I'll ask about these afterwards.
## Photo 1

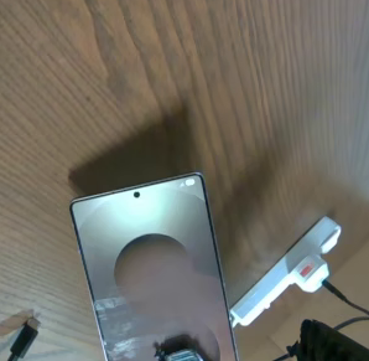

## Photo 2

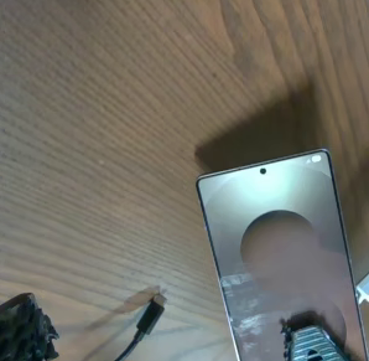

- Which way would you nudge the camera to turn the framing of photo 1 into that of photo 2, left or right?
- left
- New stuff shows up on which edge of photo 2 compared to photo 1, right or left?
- left
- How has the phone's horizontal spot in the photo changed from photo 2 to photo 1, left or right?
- left
